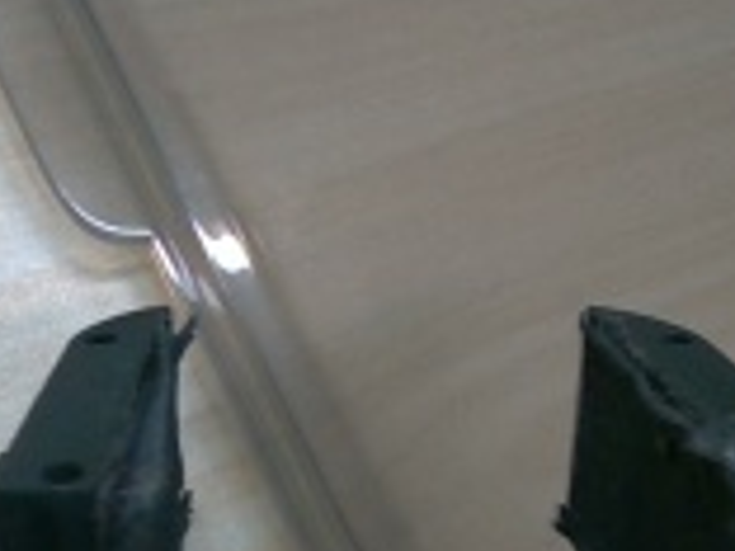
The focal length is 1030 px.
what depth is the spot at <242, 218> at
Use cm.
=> 12.2 cm
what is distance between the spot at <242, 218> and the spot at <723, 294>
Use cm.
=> 8.0 cm
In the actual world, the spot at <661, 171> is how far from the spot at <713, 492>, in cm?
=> 10.2 cm
